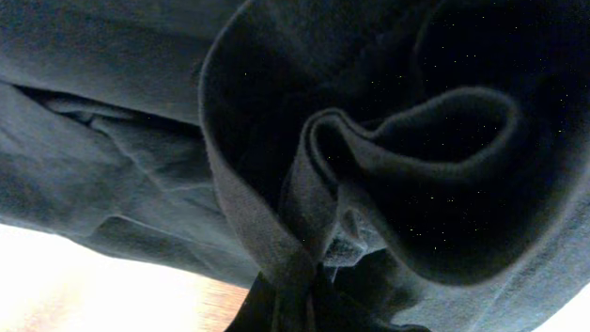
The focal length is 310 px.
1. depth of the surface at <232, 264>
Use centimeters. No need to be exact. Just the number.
19
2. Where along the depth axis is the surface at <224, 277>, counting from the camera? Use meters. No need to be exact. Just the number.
0.20
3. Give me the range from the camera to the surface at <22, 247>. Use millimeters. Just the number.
223
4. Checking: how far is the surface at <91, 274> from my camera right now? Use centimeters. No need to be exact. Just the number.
22
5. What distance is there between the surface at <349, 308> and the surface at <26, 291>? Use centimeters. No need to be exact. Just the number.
30
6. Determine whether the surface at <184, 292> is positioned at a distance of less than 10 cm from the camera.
no
